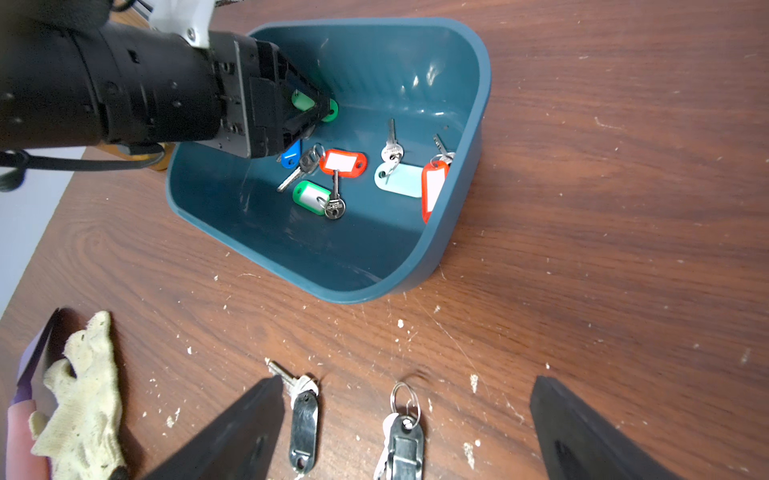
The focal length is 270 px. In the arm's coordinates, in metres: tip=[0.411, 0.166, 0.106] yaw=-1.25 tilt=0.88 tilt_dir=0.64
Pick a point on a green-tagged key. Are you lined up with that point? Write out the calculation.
Green-tagged key: at (331, 110)
Going straight down, the gripper lands at: (444, 374)
Offset right in the image ~ -0.097 m
Offset up in the image ~ 0.221 m
Image right, in the arm's axes = (cos(yaw), sin(yaw)) = (cos(-1.25), sin(-1.25)) = (0.315, -0.949)
Image up, in the arm's axes = (-sin(yaw), cos(yaw)) = (0.949, 0.315)
Move = offset right * image right + offset up * image up = -0.097 * (0.315, -0.949) + 0.221 * (0.949, 0.315) = (0.179, 0.162) m
Goal = tip + move = (0.411, 0.166) + (0.179, 0.162) = (0.590, 0.328) m
Length of the move = sqrt(0.179**2 + 0.162**2) = 0.241 m
Lined up (within 0.02 m)? 0.241 >= 0.02, so no
